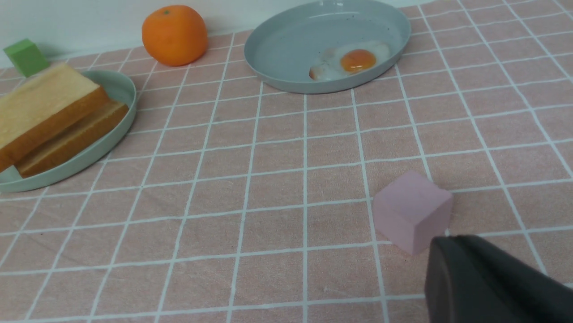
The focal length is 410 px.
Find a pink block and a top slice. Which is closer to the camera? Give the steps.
Pink block: pixel (412, 203), depth ≈ 25.1 cm
Top slice: pixel (58, 97), depth ≈ 39.7 cm
Depths: 25.1 < 39.7
Closer to the camera: pink block
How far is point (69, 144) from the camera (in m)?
0.392
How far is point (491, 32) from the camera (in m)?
0.440
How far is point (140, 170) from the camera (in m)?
0.372
